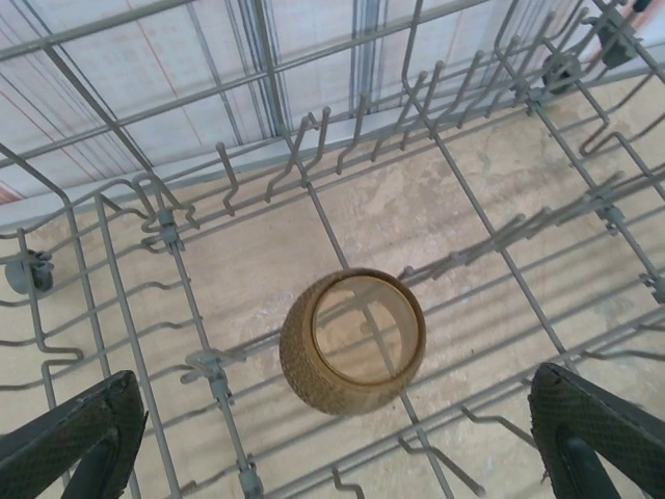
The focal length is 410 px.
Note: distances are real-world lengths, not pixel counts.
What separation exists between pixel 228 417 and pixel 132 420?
0.177m

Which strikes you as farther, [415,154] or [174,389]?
[415,154]

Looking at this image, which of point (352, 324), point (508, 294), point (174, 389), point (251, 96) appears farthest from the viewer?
point (251, 96)

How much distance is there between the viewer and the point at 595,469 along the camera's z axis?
0.255ft

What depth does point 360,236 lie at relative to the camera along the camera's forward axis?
0.334 metres

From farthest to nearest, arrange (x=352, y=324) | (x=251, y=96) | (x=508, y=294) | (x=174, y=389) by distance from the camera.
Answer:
(x=251, y=96), (x=508, y=294), (x=174, y=389), (x=352, y=324)

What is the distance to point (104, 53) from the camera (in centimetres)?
26.8

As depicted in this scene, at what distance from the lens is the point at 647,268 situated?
28.2cm

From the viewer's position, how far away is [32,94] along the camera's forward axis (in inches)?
10.94

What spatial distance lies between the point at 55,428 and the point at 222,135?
336mm

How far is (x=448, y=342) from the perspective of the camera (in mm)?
303

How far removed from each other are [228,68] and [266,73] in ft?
0.148

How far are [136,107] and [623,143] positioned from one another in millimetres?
384

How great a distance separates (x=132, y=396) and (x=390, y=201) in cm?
28.1

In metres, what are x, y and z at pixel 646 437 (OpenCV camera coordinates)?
(0.049, 0.029, 0.062)

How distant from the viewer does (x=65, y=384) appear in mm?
298

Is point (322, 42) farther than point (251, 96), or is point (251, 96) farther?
point (251, 96)

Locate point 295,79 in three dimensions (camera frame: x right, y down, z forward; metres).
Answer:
(-0.027, -0.136, 0.329)

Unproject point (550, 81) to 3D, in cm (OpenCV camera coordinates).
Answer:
(19.0, -14.1, 34.3)

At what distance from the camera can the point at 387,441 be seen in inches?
10.68

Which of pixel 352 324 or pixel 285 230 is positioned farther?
pixel 285 230

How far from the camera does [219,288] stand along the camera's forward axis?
0.321 m

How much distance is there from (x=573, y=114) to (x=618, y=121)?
0.042 m
